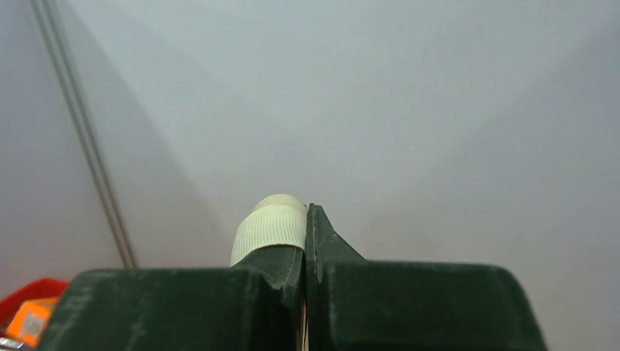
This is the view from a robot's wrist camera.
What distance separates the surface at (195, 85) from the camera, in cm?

The camera is 56.9 cm from the surface at (195, 85).

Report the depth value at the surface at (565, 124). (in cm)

About 36.5 cm.

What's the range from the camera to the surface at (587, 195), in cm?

Somewhere near 38.4 cm.

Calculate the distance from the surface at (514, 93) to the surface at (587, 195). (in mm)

Just about 158 mm.

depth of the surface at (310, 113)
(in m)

Its depth is about 0.497 m.

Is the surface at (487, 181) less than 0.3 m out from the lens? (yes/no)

no

